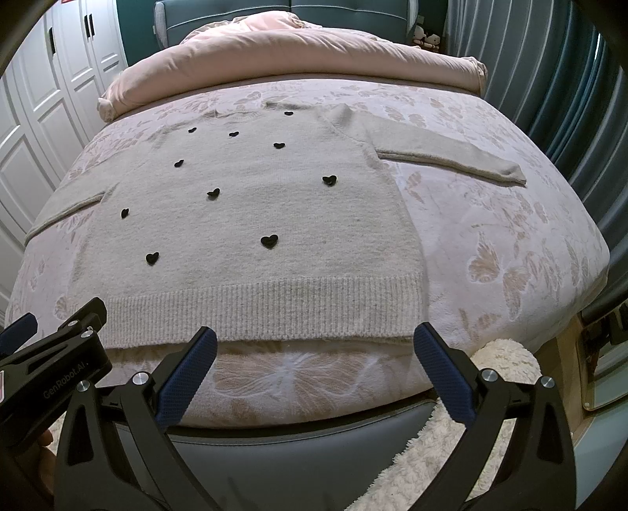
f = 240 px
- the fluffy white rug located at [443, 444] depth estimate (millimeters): 160
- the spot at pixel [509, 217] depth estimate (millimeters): 326
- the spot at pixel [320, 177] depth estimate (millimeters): 327
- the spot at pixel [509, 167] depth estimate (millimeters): 393
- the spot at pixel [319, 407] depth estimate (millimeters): 193
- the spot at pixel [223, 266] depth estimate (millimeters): 250
